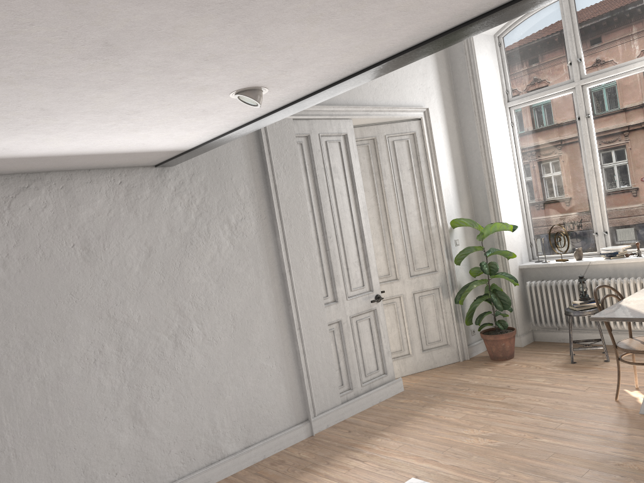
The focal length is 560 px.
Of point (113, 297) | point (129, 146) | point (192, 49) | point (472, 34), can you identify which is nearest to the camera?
point (192, 49)

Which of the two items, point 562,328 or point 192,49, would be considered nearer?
point 192,49

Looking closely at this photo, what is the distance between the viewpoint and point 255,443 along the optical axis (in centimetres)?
456

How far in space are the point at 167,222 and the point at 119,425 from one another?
4.87ft

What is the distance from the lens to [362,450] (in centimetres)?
441

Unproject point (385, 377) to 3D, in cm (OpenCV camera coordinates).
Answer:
(64, 132, 563)

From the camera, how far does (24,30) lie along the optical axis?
151 centimetres

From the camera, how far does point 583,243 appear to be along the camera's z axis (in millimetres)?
6371

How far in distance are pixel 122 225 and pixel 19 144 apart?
1.26 m

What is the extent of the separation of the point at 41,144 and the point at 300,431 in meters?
3.14

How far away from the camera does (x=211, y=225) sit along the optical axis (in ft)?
14.7

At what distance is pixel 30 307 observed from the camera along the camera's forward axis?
3.57 meters

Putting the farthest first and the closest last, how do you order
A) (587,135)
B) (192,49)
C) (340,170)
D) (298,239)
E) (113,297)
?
(587,135) → (340,170) → (298,239) → (113,297) → (192,49)

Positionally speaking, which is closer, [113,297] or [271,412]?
[113,297]

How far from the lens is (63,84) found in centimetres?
201

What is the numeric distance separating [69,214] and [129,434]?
1.58m

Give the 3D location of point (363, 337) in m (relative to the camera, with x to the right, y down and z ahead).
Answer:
(0.41, 0.90, 5.50)

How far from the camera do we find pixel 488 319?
6.84 meters

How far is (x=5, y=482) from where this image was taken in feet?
11.2

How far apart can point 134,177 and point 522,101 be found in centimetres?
468

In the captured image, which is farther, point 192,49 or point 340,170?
point 340,170

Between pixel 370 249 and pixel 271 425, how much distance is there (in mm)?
1973

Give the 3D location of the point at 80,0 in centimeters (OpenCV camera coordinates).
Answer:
(-60, -62, 140)
